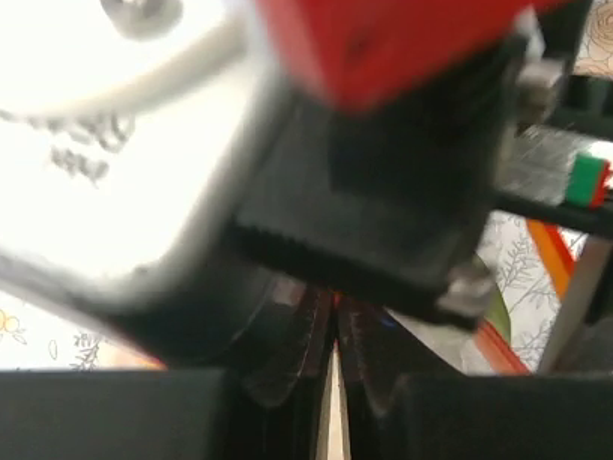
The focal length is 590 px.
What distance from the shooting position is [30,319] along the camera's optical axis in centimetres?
35.8

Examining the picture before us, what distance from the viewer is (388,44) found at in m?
0.039

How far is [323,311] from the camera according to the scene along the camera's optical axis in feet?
0.347

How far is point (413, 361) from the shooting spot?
8.2cm

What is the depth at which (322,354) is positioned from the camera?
0.289 feet

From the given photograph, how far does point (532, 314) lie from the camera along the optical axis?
32.0cm

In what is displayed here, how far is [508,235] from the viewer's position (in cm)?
32.1

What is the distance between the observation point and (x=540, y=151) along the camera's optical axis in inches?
3.31

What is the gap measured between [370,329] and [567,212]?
0.116ft

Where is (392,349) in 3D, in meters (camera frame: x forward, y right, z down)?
(0.087, 0.013, 0.017)

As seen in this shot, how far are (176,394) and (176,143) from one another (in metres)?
0.017

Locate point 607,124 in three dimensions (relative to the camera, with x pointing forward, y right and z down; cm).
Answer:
(8.4, 4.5, -1.6)

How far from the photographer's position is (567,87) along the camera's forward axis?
89 millimetres

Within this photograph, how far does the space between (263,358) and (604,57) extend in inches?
12.11

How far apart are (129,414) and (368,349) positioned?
0.059 meters

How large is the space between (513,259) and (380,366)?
0.860 feet

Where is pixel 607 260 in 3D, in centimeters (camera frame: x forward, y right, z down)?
(11.0, 5.8, 0.6)
